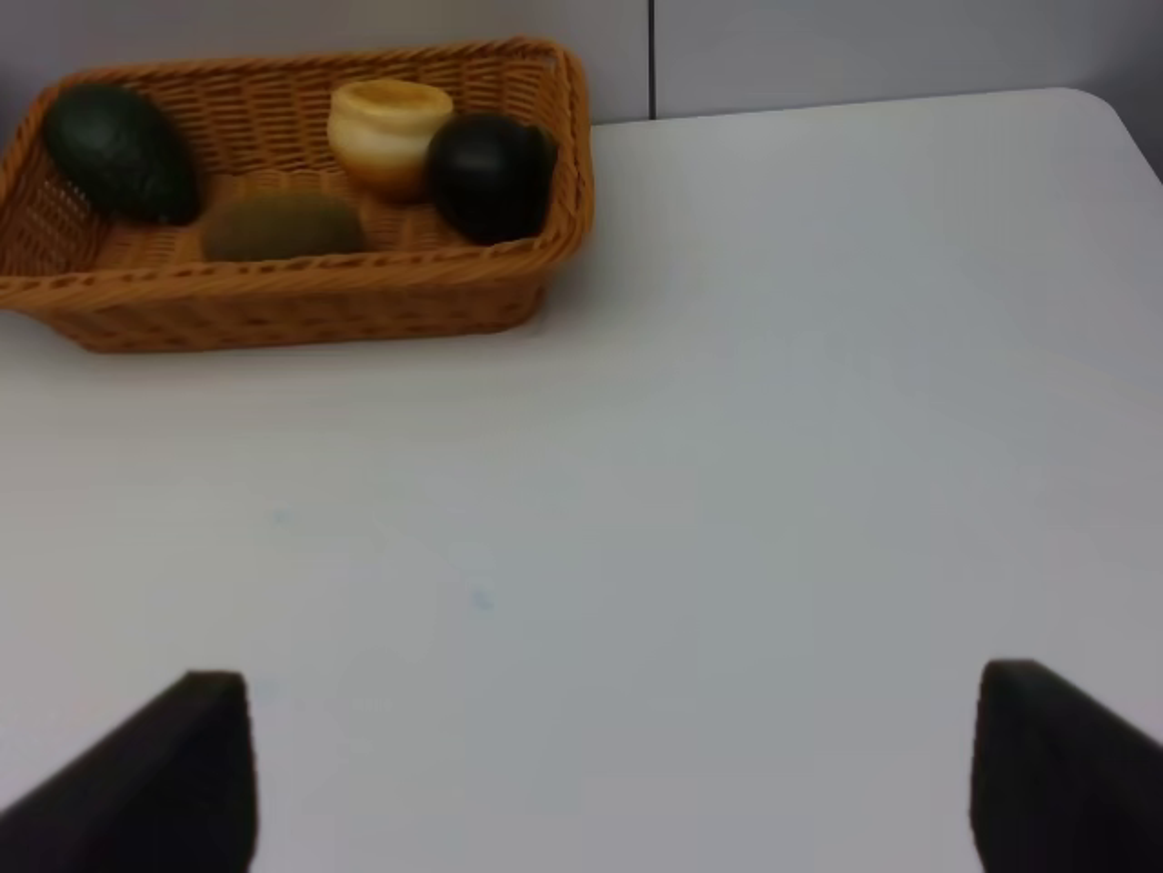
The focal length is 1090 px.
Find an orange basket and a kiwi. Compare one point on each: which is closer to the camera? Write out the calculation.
Orange basket: at (119, 286), depth: about 49.0 cm
Kiwi: at (264, 226), depth: about 54.5 cm
Depths: 49.0 < 54.5
Answer: orange basket
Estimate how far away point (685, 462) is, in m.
0.49
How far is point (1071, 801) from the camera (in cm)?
9.7
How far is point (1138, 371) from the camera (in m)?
0.51
